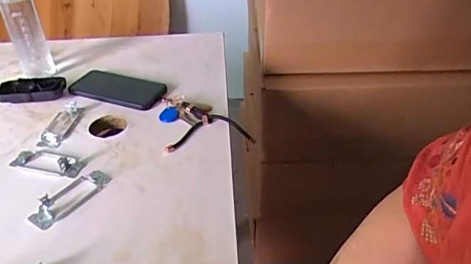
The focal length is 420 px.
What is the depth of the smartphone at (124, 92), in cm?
75.0
